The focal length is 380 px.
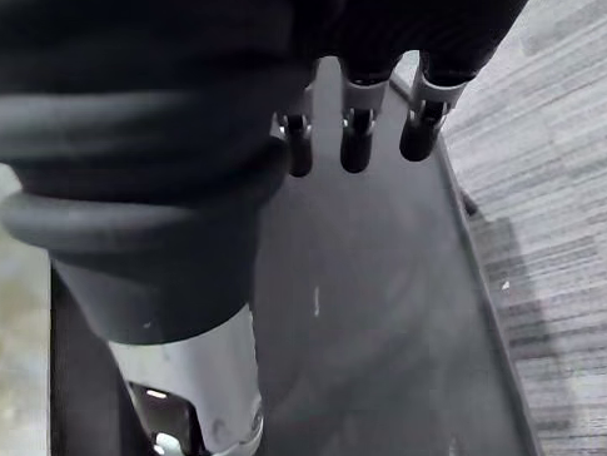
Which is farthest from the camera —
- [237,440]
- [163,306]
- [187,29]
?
[237,440]

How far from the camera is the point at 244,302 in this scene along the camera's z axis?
7.3 centimetres

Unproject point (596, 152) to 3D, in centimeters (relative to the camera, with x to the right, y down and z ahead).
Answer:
(42.7, -11.0, 56.0)

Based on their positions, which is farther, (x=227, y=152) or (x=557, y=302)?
(x=557, y=302)

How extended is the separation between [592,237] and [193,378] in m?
0.643

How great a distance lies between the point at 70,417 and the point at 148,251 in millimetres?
64

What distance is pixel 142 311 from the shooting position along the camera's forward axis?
62mm

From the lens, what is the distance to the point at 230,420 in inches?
3.13

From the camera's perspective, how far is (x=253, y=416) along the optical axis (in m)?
0.087

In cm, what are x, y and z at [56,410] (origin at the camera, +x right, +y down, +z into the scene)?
(-5.9, 4.3, 8.7)

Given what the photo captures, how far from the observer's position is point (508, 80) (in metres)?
0.656

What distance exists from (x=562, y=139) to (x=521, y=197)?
10.1 cm

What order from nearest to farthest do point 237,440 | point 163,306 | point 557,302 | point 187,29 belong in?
point 187,29 → point 163,306 → point 237,440 → point 557,302

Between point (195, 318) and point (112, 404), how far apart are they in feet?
0.172

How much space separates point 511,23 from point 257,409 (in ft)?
0.318

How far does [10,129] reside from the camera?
1.78 inches

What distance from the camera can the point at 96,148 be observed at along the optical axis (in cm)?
4.6

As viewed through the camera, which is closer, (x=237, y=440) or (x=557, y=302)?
(x=237, y=440)

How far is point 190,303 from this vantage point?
0.063 metres

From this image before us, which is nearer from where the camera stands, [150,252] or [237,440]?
[150,252]

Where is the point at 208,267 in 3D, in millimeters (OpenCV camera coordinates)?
(-15, 6, 61)

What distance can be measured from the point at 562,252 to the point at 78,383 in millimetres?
647

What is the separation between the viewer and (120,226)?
52 mm
